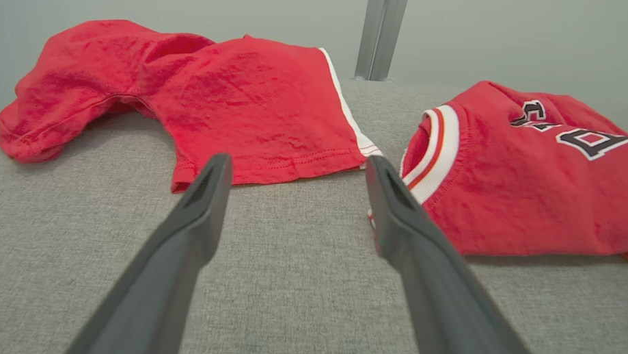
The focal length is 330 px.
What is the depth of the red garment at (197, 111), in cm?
27.0
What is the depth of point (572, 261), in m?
0.203
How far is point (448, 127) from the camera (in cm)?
21.7
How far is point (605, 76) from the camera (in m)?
0.698
